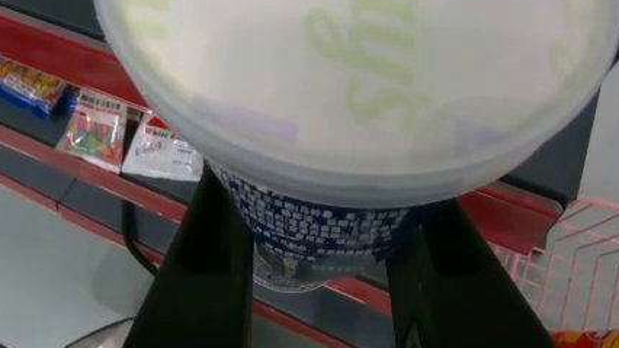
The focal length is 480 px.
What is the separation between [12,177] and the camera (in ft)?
4.032

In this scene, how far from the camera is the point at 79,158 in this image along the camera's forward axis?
77.0 centimetres

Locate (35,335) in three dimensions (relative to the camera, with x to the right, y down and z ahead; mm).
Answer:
(-686, 406, 1154)

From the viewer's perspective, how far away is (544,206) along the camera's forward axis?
0.259 meters

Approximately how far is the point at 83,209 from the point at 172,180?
582 mm

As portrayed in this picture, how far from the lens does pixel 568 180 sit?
261mm

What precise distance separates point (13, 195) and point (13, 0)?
44.00 inches

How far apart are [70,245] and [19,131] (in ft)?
1.684

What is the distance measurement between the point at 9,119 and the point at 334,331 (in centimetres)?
76.5

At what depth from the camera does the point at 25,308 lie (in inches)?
46.30

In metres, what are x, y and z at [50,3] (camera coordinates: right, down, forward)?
(-0.199, -0.131, 0.341)

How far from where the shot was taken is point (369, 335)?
1024 mm

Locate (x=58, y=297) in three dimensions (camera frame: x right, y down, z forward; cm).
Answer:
(-64.1, 31.8, 117.7)

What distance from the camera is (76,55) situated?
334 mm

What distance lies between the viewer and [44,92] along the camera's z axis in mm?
789

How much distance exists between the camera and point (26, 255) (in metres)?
1.215
